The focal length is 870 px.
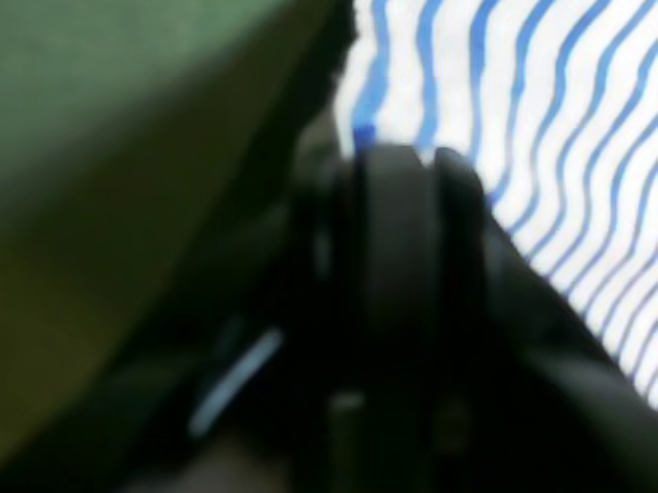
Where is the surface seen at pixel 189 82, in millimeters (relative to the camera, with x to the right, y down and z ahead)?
(-32, -38, 204)

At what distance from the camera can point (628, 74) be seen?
1.019 feet

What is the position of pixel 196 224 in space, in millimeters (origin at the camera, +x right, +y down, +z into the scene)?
(-31, -5, 208)

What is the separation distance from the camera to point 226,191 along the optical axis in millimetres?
212

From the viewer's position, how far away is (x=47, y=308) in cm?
18.8

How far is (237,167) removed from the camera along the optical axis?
0.702 ft

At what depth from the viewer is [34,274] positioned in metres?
0.185

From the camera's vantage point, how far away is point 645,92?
1.050 ft

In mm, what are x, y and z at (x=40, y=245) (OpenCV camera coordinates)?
(-60, 0, 185)

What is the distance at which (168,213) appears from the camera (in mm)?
203

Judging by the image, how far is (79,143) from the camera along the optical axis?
18.9 centimetres

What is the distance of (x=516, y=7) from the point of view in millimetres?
271
